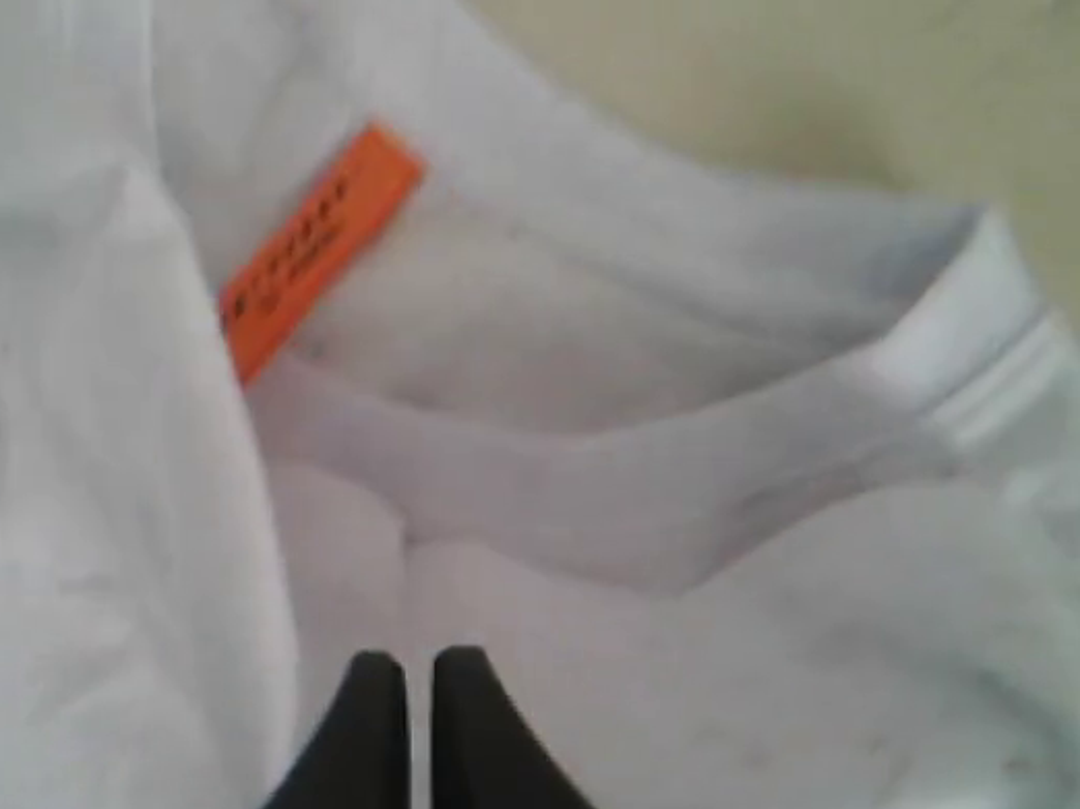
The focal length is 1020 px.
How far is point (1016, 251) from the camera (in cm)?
17.5
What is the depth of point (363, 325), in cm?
19.3
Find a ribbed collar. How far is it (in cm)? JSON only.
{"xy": [915, 375], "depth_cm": 17.0}
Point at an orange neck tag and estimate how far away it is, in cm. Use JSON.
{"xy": [321, 245], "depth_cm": 19.1}
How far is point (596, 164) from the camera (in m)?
0.185
